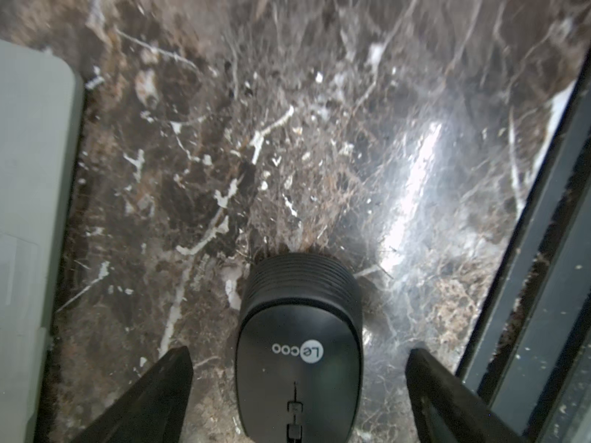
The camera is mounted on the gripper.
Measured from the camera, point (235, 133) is 12.1 cm away.
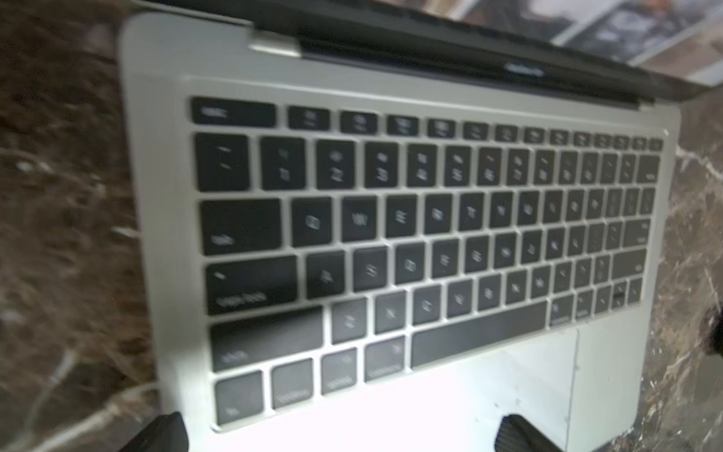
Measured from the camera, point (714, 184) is 28.5 cm away.
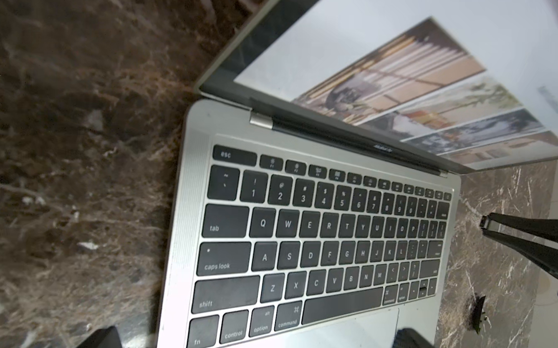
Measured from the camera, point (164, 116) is 12.8 cm away.
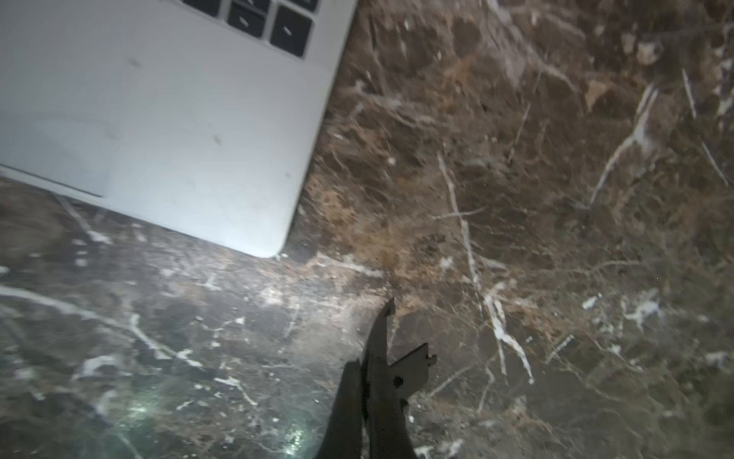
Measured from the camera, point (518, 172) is 15.3 cm away.
